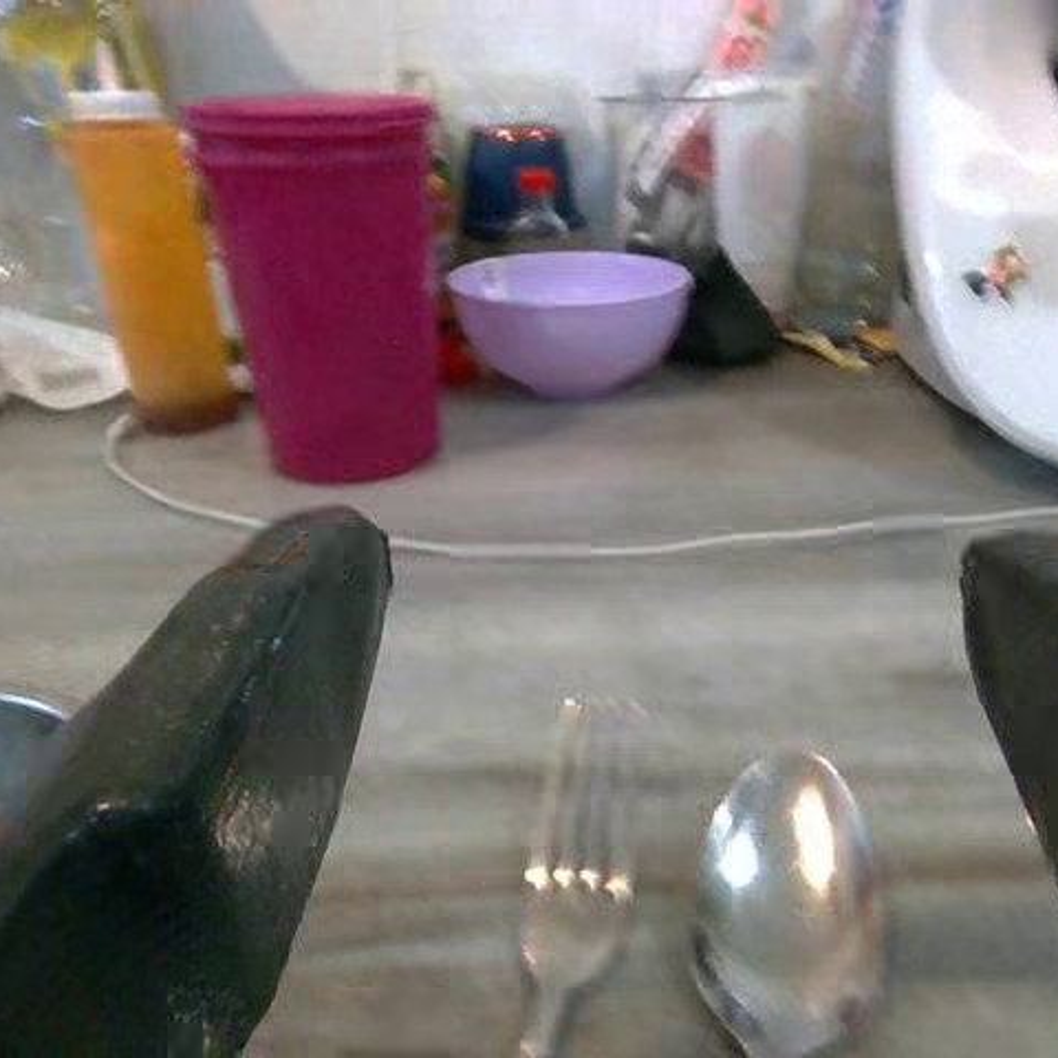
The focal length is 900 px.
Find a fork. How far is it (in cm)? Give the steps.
Location: (574, 858)
Edge pixels: (523, 875), (633, 882)
Apparent size = √((633 - 523)² + (882 - 875)²) = 110 px
Actual size ≈ 2.6 cm
Distance = focal length · actual size / apparent size = 900 · 2.6 / 110 = 21.3 cm
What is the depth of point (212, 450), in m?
0.457
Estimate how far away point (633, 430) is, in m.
0.472
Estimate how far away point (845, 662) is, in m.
0.291
